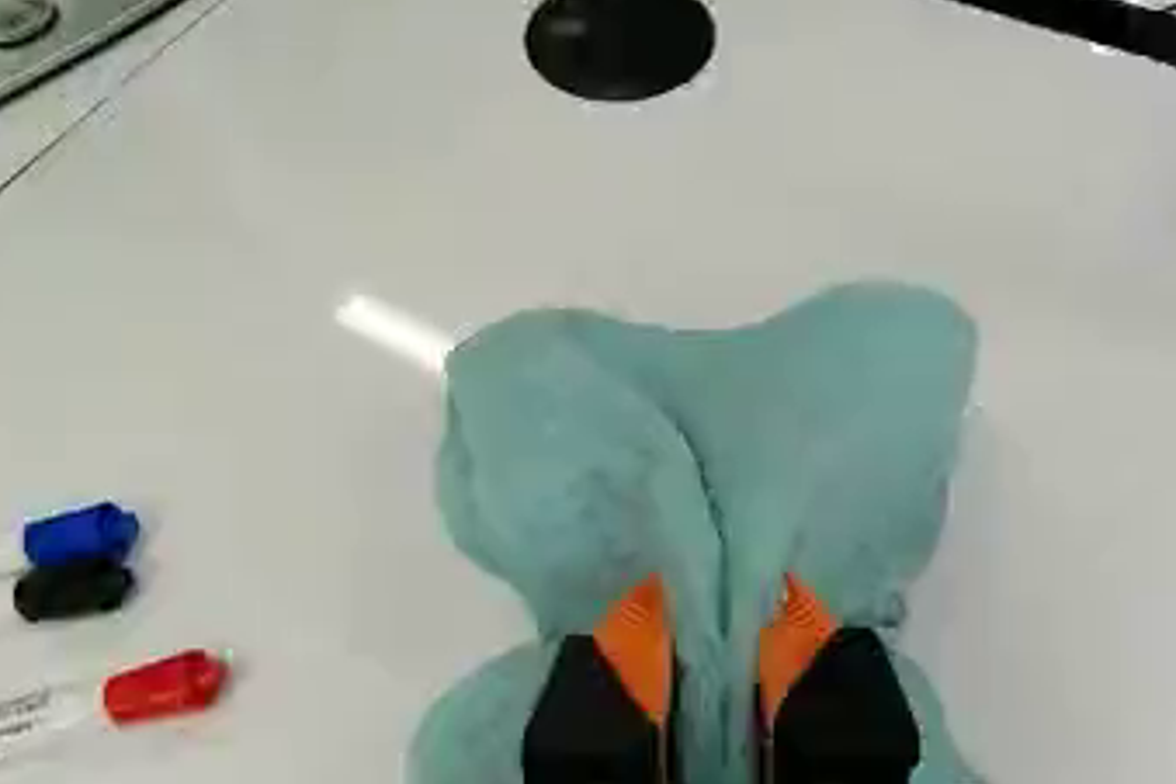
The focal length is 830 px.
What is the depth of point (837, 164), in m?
0.355
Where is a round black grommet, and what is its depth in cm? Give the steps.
Pixel: (619, 39)
Edges: (525, 38), (716, 38)
Span in pixels = 716 - 525 = 191 px
Physical span ~ 9.0 cm
Depth = focal length * physical span / span in pixels = 830 * 9.0 / 191 = 39.1 cm
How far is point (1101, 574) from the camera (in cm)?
27.3
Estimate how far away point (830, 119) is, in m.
0.367
